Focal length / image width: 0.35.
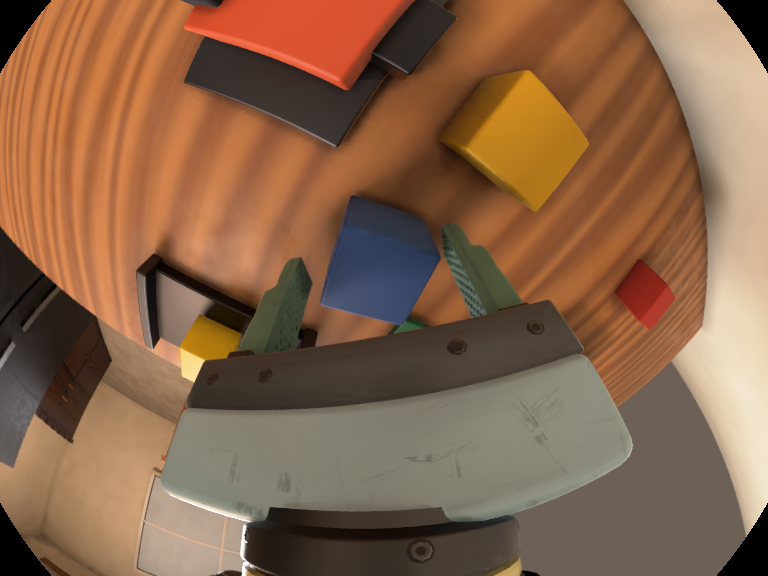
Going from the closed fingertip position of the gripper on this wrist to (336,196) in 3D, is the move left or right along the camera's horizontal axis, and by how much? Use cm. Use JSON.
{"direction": "left", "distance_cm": 2.3}

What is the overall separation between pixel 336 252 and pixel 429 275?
4.8cm

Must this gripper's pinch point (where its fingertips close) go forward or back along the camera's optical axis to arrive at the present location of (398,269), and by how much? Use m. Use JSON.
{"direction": "back", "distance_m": 0.022}

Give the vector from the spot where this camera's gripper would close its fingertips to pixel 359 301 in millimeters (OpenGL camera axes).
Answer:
(-7, -26, 11)

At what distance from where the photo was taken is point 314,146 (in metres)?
0.135

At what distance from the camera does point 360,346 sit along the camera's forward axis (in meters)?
0.066

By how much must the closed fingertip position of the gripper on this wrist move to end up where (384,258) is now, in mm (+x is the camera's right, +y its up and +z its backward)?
(7, -5, 26)

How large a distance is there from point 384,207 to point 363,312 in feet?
0.208

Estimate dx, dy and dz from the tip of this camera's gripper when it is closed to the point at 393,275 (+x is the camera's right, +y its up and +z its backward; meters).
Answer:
(0.011, -0.013, 0.020)

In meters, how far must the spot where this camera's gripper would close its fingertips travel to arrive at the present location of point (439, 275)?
0.064

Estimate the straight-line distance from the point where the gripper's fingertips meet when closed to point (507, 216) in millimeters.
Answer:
98

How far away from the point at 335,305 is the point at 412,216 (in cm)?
7.2

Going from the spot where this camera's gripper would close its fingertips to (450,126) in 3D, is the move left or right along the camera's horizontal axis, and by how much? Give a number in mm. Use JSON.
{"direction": "right", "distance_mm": 43}

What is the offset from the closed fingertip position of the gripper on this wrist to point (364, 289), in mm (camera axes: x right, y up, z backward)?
(-3, -20, 16)

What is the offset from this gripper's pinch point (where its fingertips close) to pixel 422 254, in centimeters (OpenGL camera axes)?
(2.5, -0.3, 2.6)

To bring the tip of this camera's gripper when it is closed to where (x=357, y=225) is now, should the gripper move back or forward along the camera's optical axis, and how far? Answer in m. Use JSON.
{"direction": "back", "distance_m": 0.033}

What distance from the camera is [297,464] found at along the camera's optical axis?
0.139ft

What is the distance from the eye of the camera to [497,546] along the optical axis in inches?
1.00

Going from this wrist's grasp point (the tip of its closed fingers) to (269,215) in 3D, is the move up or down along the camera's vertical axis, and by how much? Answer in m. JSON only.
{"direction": "up", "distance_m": 0.029}

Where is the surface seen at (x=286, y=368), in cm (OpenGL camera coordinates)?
(-2.6, -2.1, -6.5)
